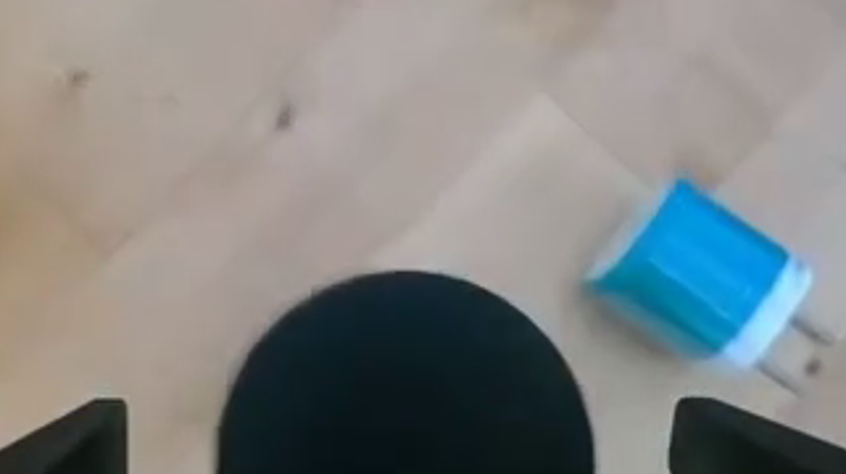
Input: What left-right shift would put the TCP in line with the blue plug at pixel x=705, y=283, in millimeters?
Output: Close to 69 mm right.
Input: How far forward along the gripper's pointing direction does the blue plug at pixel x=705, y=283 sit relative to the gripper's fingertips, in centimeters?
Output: The blue plug at pixel x=705, y=283 is 6.8 cm ahead.
